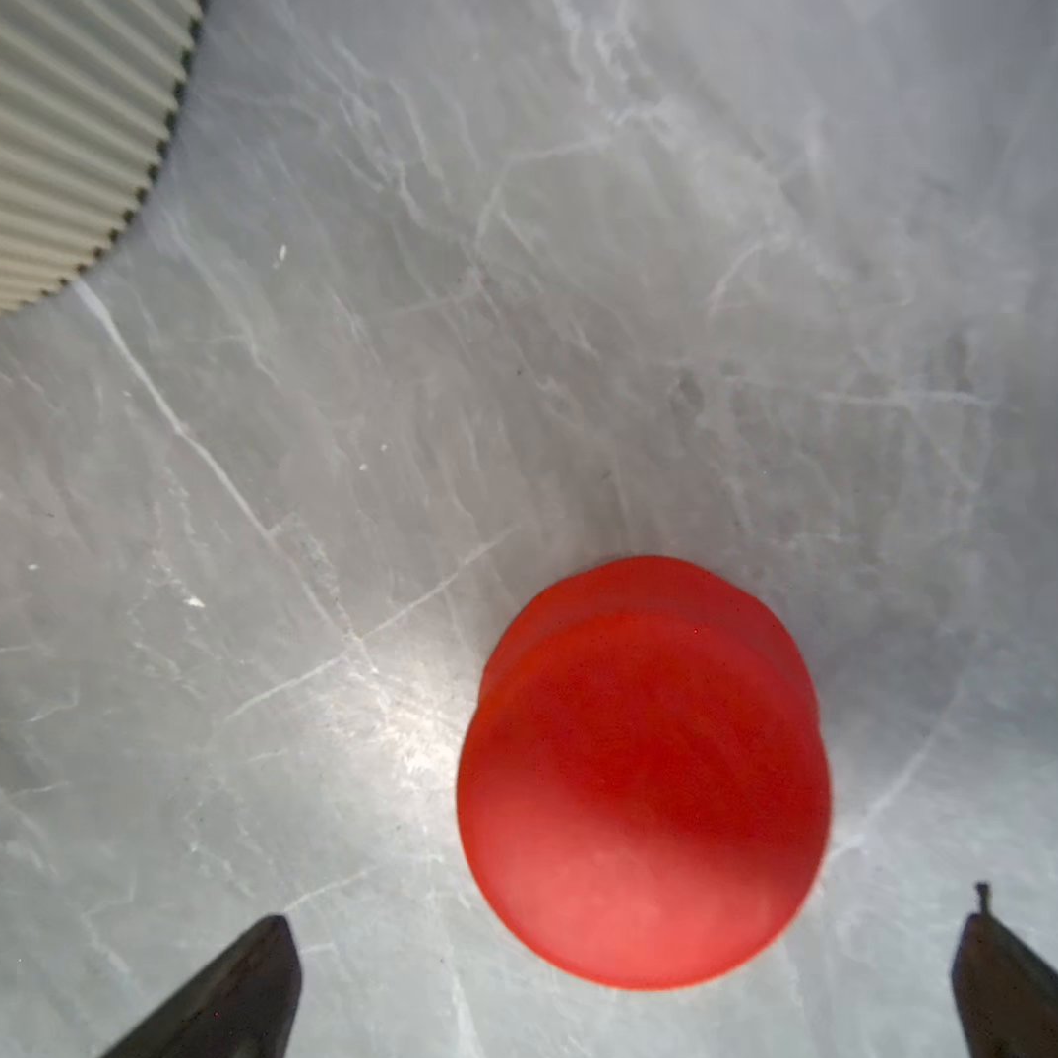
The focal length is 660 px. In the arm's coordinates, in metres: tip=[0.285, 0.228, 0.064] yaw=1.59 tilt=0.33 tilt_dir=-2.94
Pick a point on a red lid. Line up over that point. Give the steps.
Red lid: at (641, 776)
Where the gripper would land: (637, 881)
Offset right in the picture ≈ 0.001 m
Offset up in the picture ≈ 0.018 m
Picture right, in the arm's axes = (cos(yaw), sin(yaw)) = (cos(1.59), sin(1.59)) = (-0.019, 1.000)
Picture up, in the arm's axes = (-sin(yaw), cos(yaw)) = (-1.000, -0.019)
Move = offset right × picture right + offset up × picture up = 0.001 × (-0.019, 1.000) + 0.018 × (-1.000, -0.019) = (-0.018, 0.001) m
New position = tip + move = (0.285, 0.228) + (-0.018, 0.001) = (0.267, 0.229) m
Length of the move = √((-0.018)² + 0.001²) = 0.018 m
Lined up to begin with (within 0.02 m)? 0.018 < 0.02, so yes
